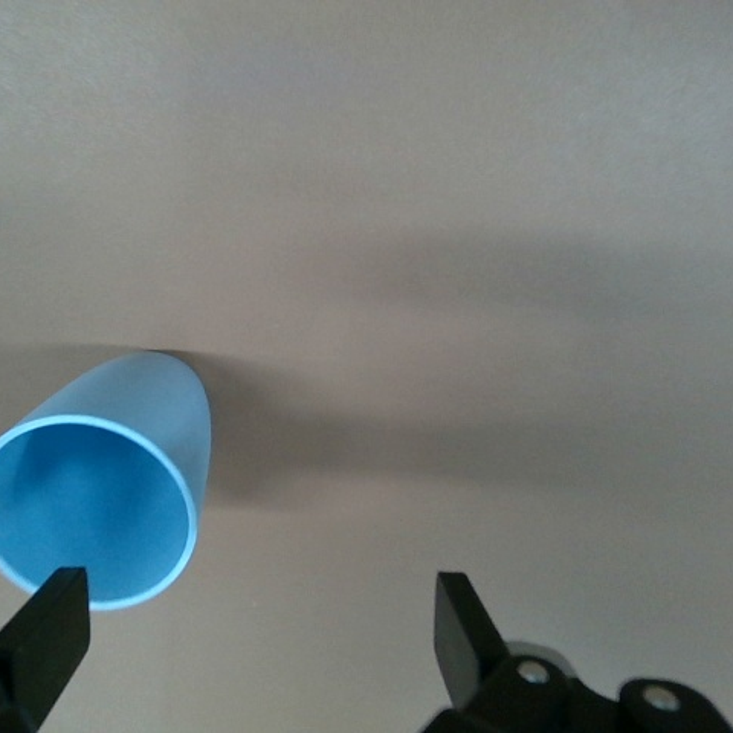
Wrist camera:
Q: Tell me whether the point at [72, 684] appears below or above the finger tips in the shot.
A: Below
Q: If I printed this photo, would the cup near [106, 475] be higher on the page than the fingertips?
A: Yes
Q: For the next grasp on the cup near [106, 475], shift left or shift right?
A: Left
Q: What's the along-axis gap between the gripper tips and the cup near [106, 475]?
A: About 11.7 centimetres
